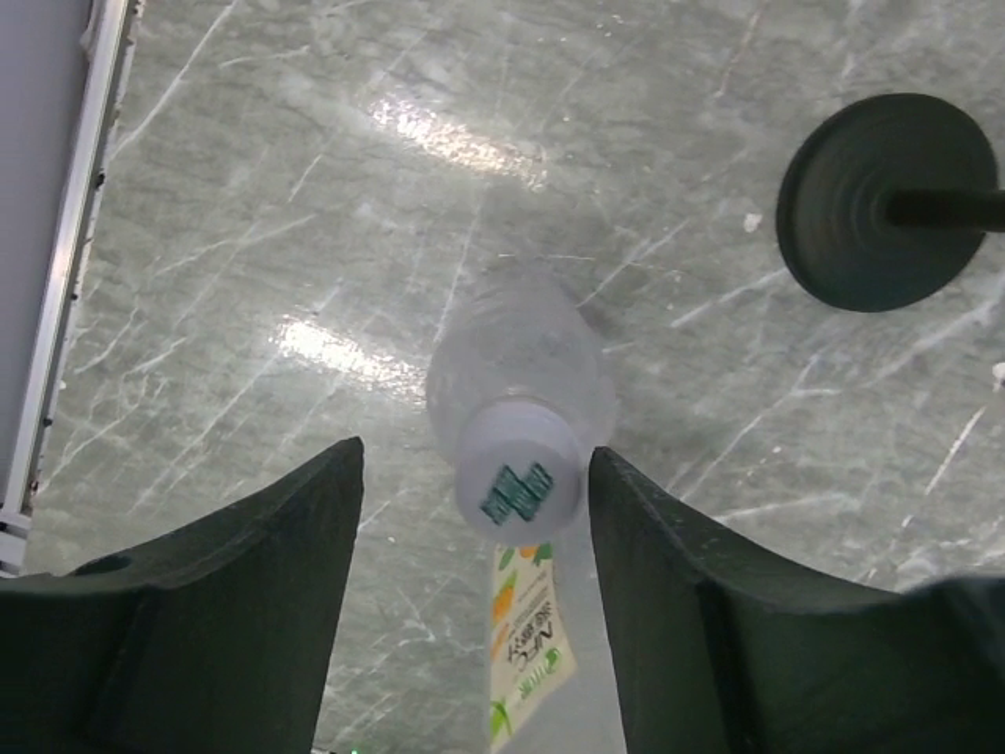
How wide does the hand have to open to take the white cap at (518, 487)? Report lengths in inches. Answer: 1.1 inches
the depth at the bottle at (522, 404)? Report lengths in inches. Answer: 5.8 inches
